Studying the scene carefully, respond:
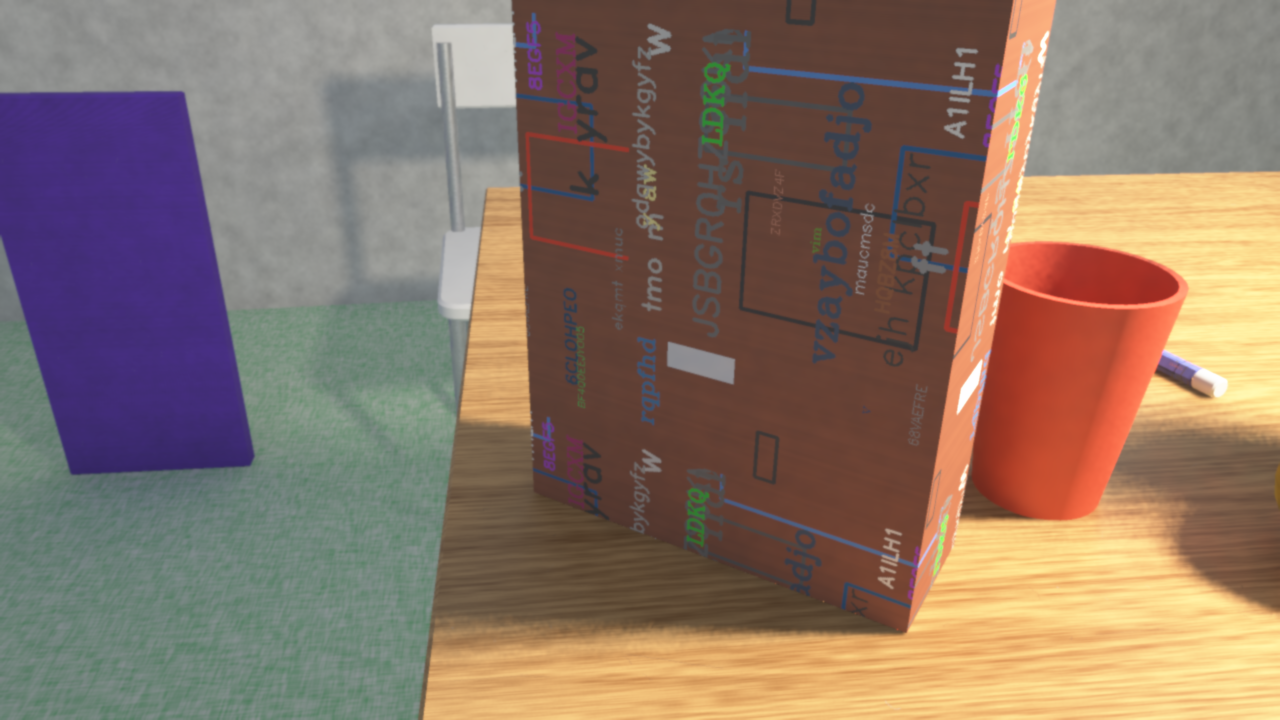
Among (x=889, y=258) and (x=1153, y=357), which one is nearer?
(x=889, y=258)

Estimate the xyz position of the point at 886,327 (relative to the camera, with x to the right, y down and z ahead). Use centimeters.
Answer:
(7.4, -1.0, 28.6)

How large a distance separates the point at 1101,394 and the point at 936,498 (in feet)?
0.297

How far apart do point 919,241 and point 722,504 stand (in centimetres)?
12.4

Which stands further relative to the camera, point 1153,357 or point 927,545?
point 1153,357

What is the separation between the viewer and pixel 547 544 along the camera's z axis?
1.205 ft

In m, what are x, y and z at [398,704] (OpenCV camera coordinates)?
(-0.352, 0.502, 1.395)

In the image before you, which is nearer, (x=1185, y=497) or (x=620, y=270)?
(x=620, y=270)

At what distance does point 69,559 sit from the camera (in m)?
1.690

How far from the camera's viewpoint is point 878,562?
0.319 m

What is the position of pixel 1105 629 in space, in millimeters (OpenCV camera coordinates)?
(159, 92, 327)

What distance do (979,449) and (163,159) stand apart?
1.665 metres

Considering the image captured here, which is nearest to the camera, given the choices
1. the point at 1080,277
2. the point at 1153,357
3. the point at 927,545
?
the point at 927,545

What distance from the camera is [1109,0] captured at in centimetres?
272.1

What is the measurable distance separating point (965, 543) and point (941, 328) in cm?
12.9

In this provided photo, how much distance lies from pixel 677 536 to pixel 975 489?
135 millimetres

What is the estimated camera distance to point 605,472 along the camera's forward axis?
1.219ft

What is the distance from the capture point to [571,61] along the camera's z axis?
31.1 cm

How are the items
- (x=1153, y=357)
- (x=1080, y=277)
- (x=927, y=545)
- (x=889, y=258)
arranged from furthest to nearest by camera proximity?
(x=1080, y=277) → (x=1153, y=357) → (x=927, y=545) → (x=889, y=258)

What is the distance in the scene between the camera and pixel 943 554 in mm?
351

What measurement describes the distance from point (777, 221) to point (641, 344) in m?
0.072

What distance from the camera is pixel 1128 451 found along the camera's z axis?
0.434m

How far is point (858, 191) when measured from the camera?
275 mm
